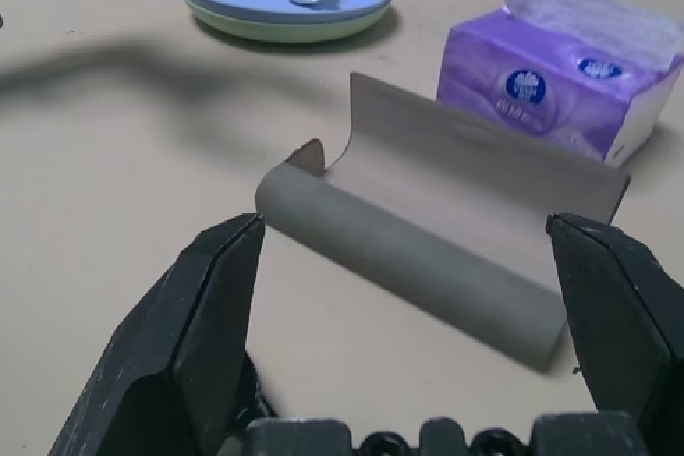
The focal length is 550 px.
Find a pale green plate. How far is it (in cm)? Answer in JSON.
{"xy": [262, 32], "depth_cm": 43.3}
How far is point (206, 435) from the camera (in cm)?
8.7
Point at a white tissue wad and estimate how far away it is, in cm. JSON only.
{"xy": [642, 36], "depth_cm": 31.5}
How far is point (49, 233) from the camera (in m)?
0.261
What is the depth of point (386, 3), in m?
0.469
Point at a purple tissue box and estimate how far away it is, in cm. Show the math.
Pixel: (516, 74)
Opposite edges: (443, 60), (659, 112)
Span in pixels = √((659 - 443)² + (112 - 60)²) = 222 px
Physical span ≈ 13.5 cm
Depth = focal length × physical span / span in pixels = 550 × 13.5 / 222 = 33.4 cm
